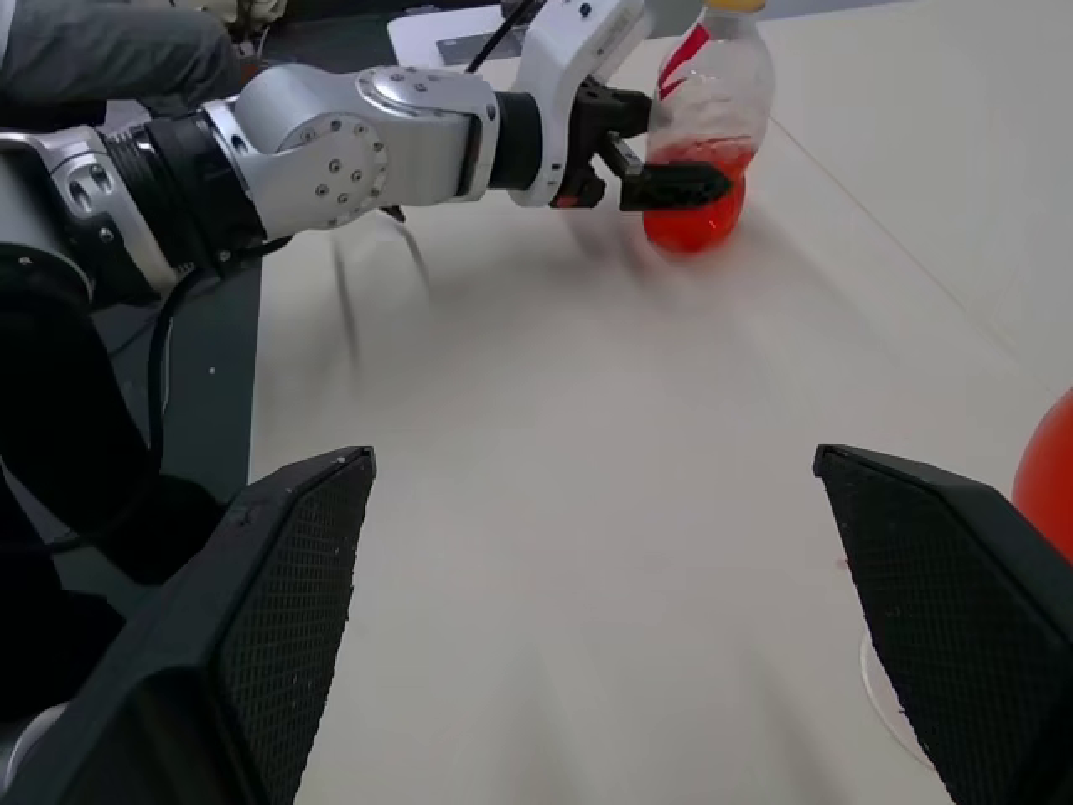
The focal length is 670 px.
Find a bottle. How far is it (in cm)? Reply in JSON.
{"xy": [713, 93], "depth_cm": 33.0}
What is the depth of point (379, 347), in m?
0.35
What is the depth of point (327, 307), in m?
0.37
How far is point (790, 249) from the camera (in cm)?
38.5
